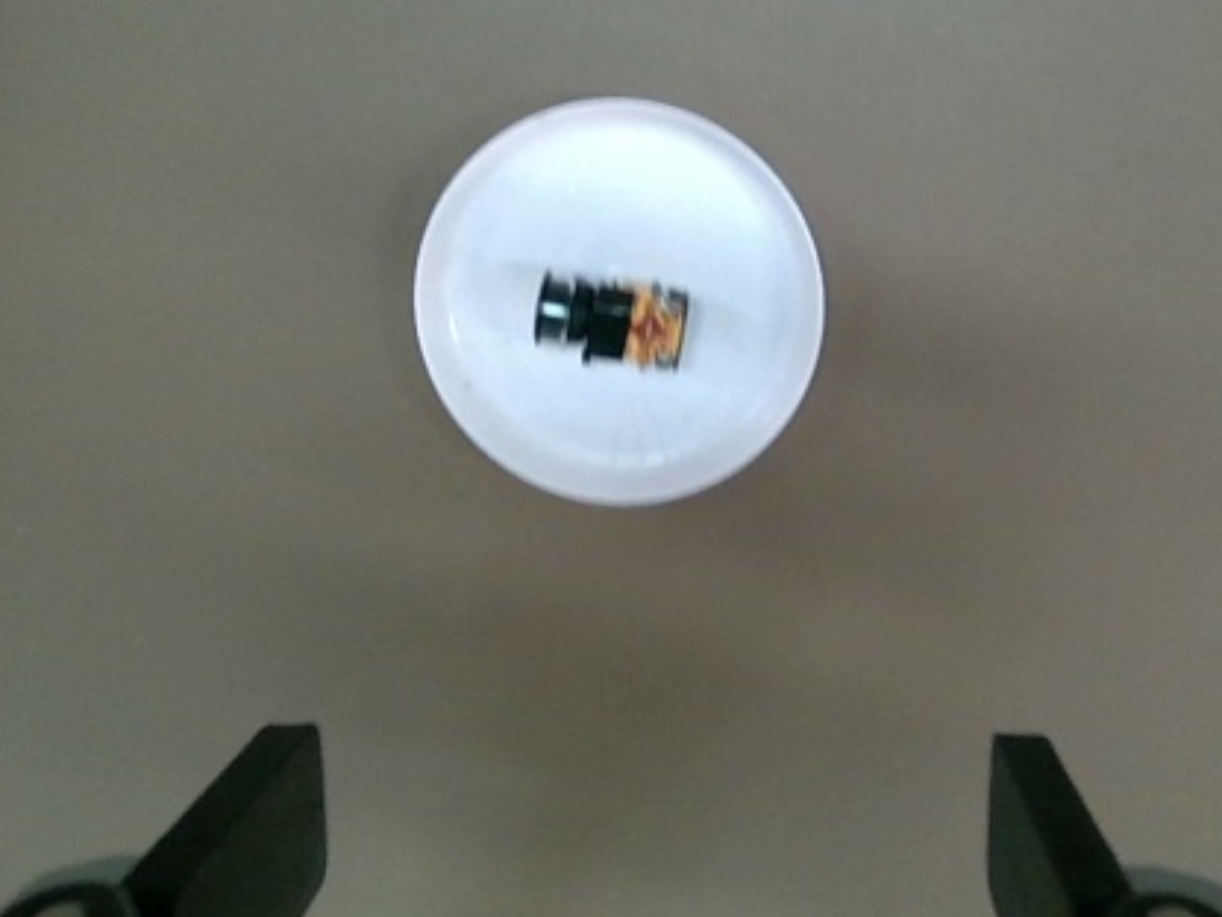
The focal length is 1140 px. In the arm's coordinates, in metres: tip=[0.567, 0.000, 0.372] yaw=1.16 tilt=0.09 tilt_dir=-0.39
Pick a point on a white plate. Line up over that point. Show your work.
White plate: at (600, 189)
Going straight down, the gripper lands at: (707, 316)
Offset right in the image ≈ -0.047 m
Offset up in the image ≈ 0.058 m
Image right, in the arm's axes = (cos(yaw), sin(yaw)) = (cos(1.16), sin(1.16)) = (0.399, 0.917)
Image up, in the arm's axes = (-sin(yaw), cos(yaw)) = (-0.917, 0.399)
Move = offset right * image right + offset up * image up = -0.047 * (0.399, 0.917) + 0.058 * (-0.917, 0.399) = (-0.072, -0.020) m
New position = tip + move = (0.567, 0.000) + (-0.072, -0.020) = (0.495, -0.020) m
Distance to move = sqrt((-0.072)^2 + (-0.020)^2) = 0.075 m
Already lined up (within 0.02 m)? 0.075 >= 0.02, so no
